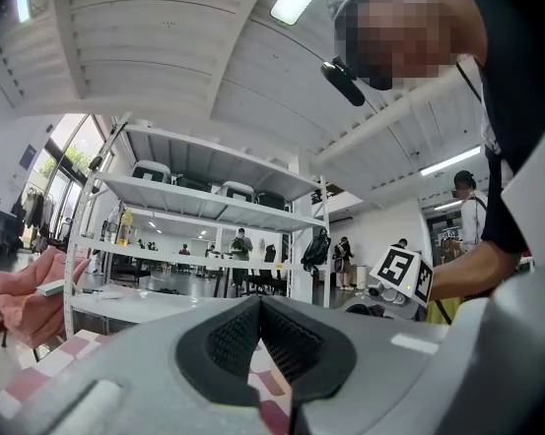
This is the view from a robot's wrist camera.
front-most of the spot at (212,93), the spot at (175,191) - The spot at (175,191)
farther-by the spot at (373,199) vs the white shelving rack located at (210,197) - 292.9 cm
additional distance the spot at (183,175) beyond the spot at (131,187) - 31.8 cm
